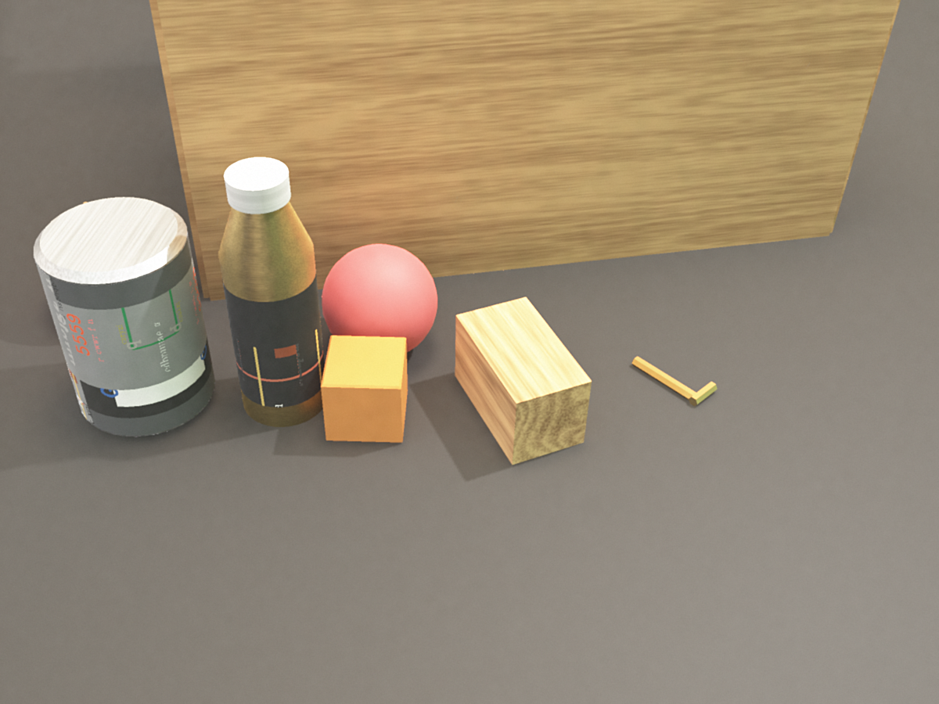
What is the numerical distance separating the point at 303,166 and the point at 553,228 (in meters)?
0.17

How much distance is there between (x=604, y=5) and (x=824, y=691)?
1.223 feet

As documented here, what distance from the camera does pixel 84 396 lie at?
0.55m

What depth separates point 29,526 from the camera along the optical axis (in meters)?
0.52

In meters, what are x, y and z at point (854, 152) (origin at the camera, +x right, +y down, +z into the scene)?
(0.254, -0.131, 0.688)

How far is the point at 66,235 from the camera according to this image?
51.5 centimetres

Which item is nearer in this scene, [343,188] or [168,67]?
[168,67]

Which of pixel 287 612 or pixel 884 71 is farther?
pixel 884 71

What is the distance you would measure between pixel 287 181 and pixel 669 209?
0.942 ft

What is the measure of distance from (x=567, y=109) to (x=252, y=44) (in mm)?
186

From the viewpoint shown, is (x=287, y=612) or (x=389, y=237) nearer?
(x=287, y=612)

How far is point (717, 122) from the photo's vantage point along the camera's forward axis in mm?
647

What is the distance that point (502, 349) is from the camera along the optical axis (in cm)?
55.6

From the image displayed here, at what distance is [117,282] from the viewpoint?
0.49 metres

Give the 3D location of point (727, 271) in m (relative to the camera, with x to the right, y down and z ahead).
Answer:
(0.171, -0.053, 0.691)

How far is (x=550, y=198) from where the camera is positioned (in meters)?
0.66

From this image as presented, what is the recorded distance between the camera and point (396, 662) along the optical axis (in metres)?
0.46
